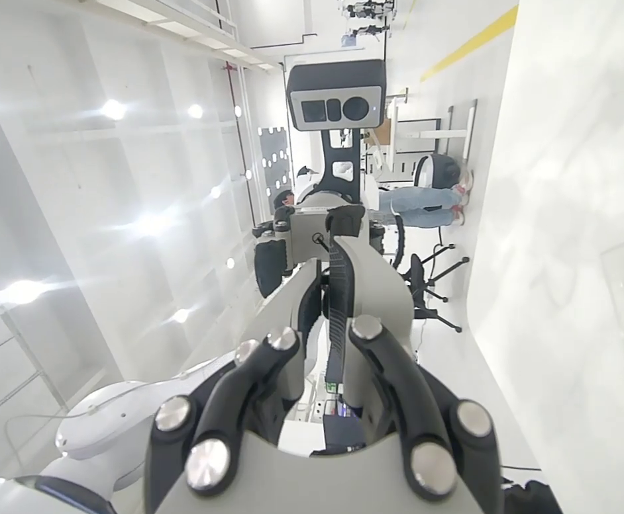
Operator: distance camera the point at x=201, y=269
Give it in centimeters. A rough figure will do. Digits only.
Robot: 574
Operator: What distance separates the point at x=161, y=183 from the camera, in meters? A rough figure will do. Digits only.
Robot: 5.03
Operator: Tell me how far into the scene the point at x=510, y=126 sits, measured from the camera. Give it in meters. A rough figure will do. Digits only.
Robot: 0.34
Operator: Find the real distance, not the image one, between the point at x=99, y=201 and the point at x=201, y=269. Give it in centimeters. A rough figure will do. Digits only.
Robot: 200
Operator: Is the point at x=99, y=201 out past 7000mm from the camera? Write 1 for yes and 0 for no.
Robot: 0
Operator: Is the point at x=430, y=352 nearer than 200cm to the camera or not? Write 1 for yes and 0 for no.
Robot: 0
